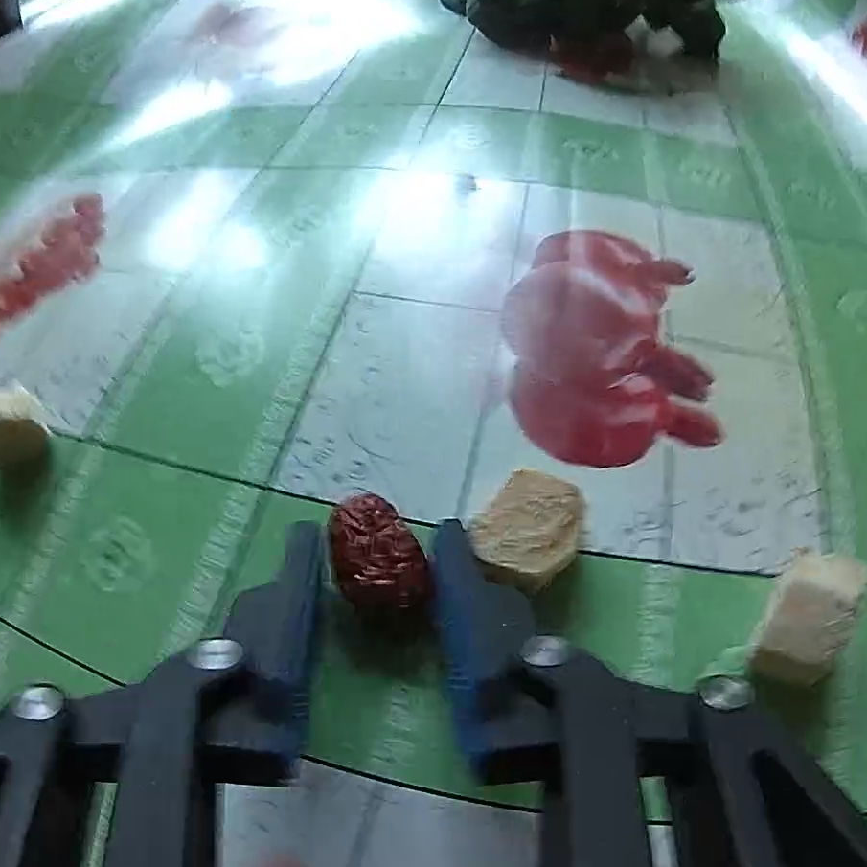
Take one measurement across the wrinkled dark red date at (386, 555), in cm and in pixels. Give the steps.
True span ≈ 1.8 cm
Edge pixels: (339, 589), (413, 536)
Span in the image = √((413 - 339)² + (589 - 536)²) = 91 px
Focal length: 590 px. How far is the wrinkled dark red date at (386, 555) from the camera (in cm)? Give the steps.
Depth = focal length · true span / span in the image = 590 · 1.8 / 91 = 11.7 cm
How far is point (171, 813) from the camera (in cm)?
5.0
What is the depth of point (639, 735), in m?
0.065
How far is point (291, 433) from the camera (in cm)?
15.5
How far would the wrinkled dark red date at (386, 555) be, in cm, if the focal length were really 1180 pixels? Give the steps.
Depth = focal length · true span / span in the image = 1180 · 1.8 / 91 = 23.3 cm
